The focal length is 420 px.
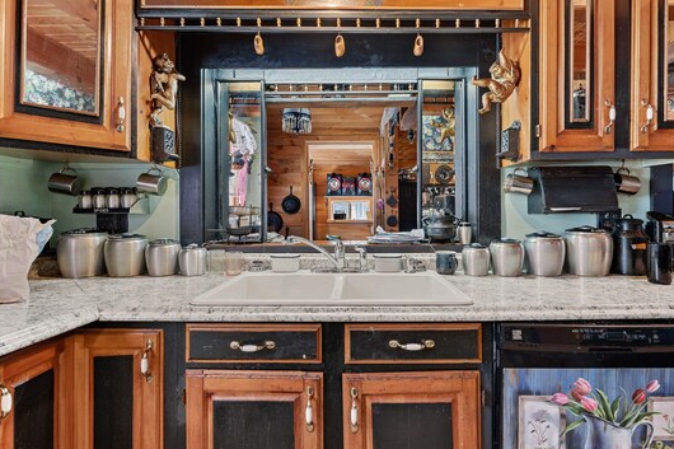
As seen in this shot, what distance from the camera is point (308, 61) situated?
6.58 ft

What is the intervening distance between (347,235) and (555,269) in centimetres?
96

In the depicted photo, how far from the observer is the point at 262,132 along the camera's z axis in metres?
2.13

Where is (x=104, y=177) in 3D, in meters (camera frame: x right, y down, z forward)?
(-1.14, -0.23, 2.00)

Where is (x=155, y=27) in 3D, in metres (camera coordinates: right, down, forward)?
(-0.73, -0.79, 1.64)

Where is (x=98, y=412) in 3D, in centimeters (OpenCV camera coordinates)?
(-75, 59, 129)

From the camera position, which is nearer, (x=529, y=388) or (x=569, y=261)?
(x=529, y=388)

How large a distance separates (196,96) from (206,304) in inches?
45.0

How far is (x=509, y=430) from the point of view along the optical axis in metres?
1.30

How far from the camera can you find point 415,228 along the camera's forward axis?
215 cm

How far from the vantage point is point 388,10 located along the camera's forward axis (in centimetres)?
166

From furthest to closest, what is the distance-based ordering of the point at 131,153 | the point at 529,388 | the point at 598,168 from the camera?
the point at 598,168 → the point at 131,153 → the point at 529,388

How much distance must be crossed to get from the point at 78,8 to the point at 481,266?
1.86 meters

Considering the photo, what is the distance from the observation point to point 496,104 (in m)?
2.00

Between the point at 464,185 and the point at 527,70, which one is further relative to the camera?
the point at 464,185

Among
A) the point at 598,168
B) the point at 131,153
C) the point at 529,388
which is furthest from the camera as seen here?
the point at 598,168

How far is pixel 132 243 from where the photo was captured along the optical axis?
1.77 m

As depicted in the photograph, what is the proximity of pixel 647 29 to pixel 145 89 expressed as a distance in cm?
201

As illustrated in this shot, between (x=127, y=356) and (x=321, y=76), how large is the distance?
1502 millimetres

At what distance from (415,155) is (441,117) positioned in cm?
23

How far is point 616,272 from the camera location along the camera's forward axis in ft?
6.12

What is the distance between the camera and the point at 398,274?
1.87 meters
